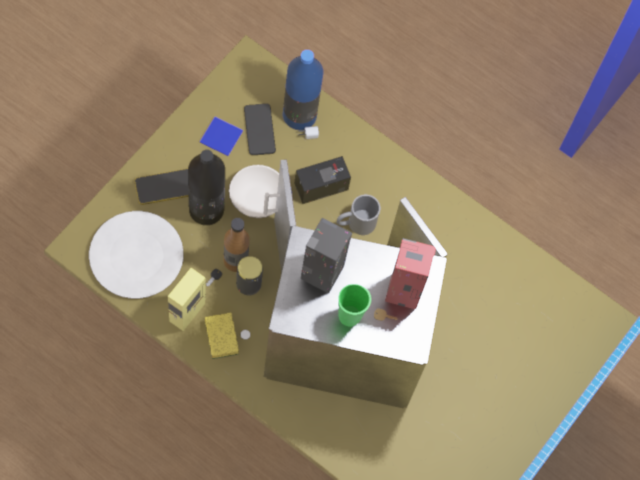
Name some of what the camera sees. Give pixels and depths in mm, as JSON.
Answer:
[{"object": "bottle", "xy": [235, 245], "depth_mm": 3611}, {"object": "phone", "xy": [162, 186], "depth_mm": 3816}]

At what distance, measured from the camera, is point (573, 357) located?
373.0cm

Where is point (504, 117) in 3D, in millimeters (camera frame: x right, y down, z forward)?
(567, -376, 4729)

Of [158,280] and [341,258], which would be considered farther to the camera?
[158,280]

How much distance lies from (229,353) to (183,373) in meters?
0.726

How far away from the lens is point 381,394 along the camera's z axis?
3.586 metres

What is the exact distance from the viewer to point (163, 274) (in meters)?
3.726

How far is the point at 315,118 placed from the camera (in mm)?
3899

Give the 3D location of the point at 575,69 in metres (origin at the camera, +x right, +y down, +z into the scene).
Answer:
(0.799, -0.533, 4.811)

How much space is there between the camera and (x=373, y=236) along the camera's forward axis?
3.814m

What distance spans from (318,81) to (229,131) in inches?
12.29

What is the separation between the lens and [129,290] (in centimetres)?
370.2

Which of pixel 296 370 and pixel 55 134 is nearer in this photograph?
pixel 296 370

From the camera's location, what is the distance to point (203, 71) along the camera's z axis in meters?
4.717

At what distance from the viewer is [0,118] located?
15.120ft

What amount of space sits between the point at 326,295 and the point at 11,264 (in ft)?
4.579

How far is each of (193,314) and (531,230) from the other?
132.4 cm

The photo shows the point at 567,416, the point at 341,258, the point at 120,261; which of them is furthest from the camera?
the point at 120,261
